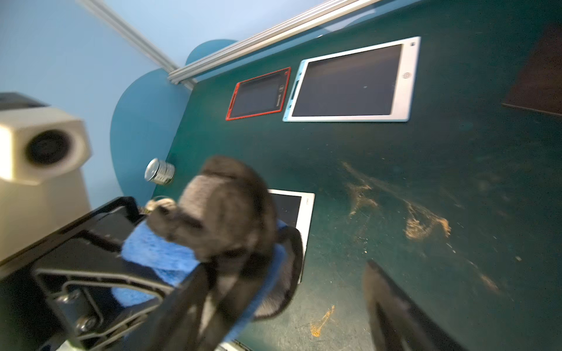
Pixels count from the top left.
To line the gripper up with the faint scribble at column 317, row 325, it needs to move 5.7 cm right.
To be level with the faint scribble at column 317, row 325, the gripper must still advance 11.7 cm.
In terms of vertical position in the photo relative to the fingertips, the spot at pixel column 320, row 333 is further down.
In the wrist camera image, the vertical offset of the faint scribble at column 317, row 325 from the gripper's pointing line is 27.7 cm down.
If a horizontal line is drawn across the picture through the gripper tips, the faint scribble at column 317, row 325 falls below it.
